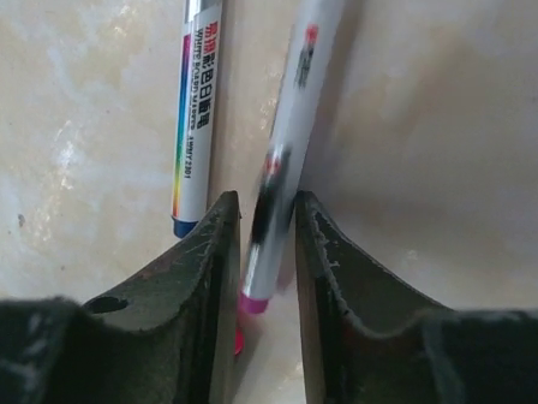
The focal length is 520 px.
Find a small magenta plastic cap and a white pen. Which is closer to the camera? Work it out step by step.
Small magenta plastic cap: pixel (252, 306), depth ≈ 16.1 cm
White pen: pixel (320, 13), depth ≈ 12.7 cm
Comparison: 12.7 < 16.1
Answer: white pen
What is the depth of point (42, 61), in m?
0.176
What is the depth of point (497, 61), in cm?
11.9
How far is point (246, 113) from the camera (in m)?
0.150
